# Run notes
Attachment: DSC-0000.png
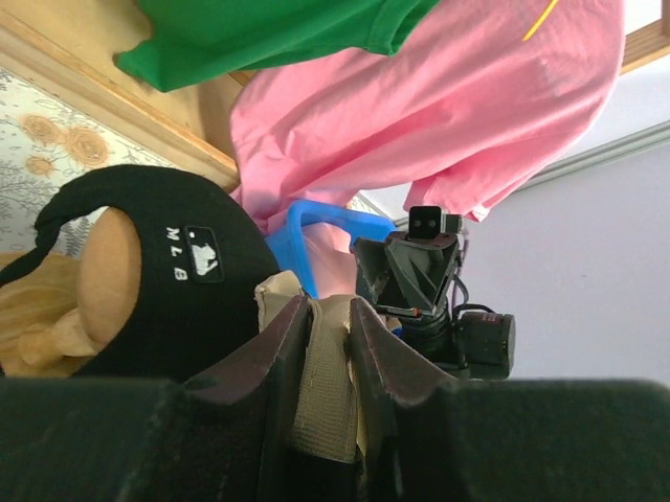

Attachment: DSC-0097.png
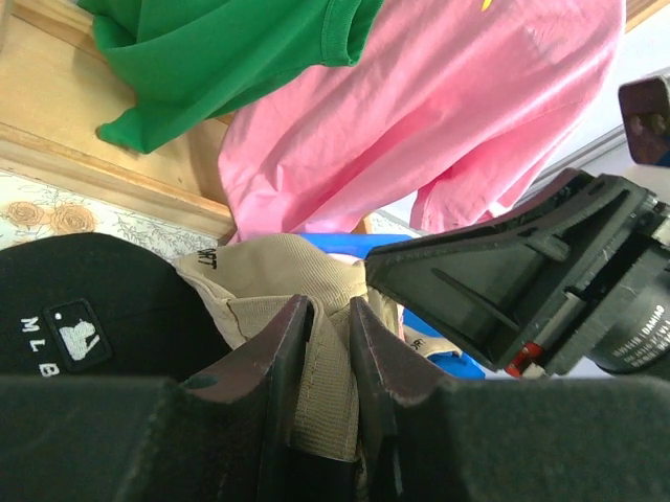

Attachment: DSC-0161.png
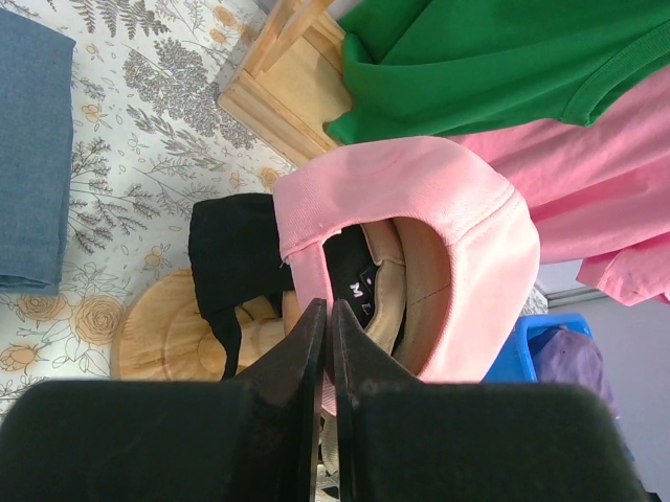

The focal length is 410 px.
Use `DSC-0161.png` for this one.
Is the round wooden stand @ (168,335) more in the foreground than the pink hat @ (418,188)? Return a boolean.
False
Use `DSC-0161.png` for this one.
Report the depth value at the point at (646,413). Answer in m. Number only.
0.787
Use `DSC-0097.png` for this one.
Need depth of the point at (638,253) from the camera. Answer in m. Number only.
0.167
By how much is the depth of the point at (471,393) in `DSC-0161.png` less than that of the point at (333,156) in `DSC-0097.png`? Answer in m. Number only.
0.451
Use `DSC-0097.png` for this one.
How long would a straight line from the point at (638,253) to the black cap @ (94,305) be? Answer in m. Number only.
0.234
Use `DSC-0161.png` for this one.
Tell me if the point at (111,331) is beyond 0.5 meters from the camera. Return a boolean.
False
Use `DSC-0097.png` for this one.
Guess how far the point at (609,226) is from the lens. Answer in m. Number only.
0.164
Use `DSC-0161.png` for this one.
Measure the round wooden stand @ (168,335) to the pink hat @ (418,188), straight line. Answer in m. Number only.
0.240
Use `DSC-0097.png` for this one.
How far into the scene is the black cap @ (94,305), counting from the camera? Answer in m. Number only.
0.179
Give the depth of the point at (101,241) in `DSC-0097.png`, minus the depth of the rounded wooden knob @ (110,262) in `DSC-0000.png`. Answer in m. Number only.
0.040
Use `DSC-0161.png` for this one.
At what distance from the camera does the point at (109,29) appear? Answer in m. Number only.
0.388
